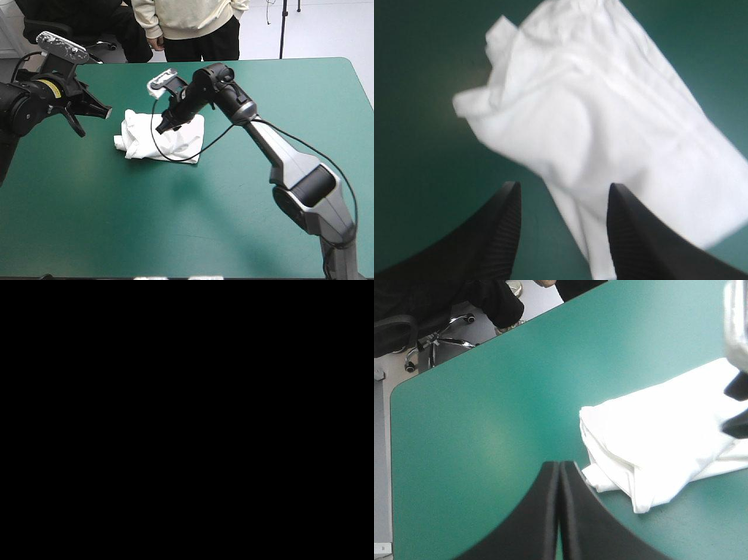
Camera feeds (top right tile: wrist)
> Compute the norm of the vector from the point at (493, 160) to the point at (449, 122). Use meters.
About 0.063 meters
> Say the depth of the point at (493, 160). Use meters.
About 0.297 meters
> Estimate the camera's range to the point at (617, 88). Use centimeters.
About 27.6 centimeters
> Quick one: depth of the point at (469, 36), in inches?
About 12.5 inches
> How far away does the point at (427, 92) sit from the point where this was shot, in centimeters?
About 31.5 centimeters
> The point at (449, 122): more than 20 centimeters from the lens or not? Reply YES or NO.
YES
